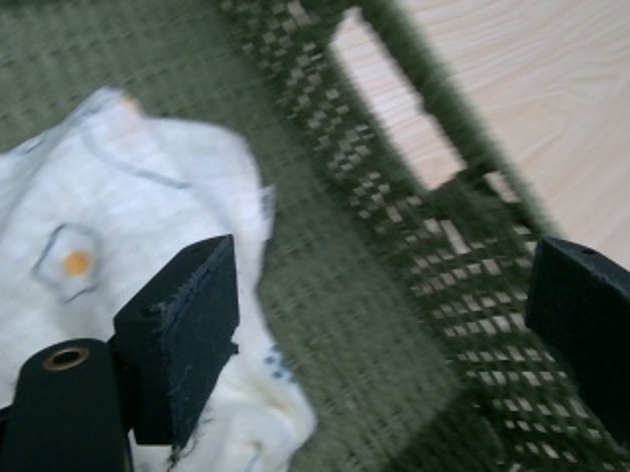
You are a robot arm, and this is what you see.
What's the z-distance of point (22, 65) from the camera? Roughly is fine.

Looks like 22 cm.

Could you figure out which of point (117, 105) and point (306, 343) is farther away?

Point (306, 343) lies farther out.

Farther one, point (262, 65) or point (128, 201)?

Point (262, 65) sits farther back.

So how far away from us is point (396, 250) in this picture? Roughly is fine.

23 cm from the camera.

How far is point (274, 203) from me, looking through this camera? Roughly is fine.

That's 24 cm.

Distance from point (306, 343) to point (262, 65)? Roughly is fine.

I get 16 cm.

